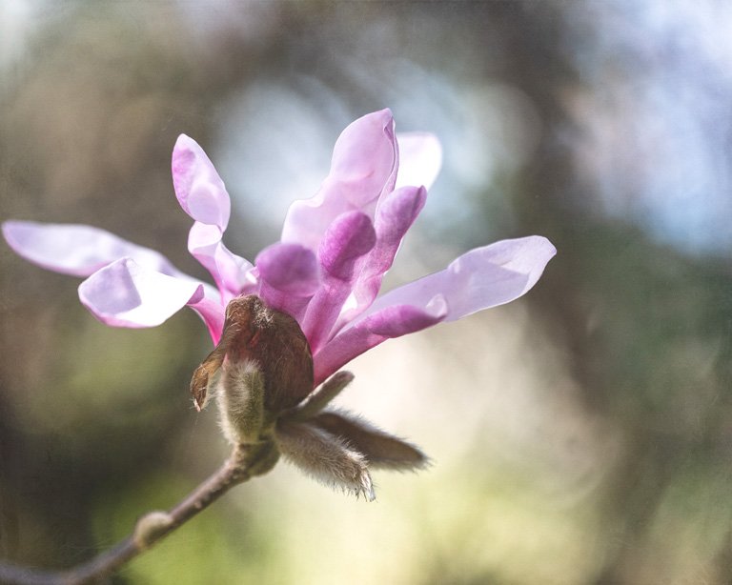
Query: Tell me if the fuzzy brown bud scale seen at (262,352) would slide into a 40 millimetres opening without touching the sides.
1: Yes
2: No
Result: 1
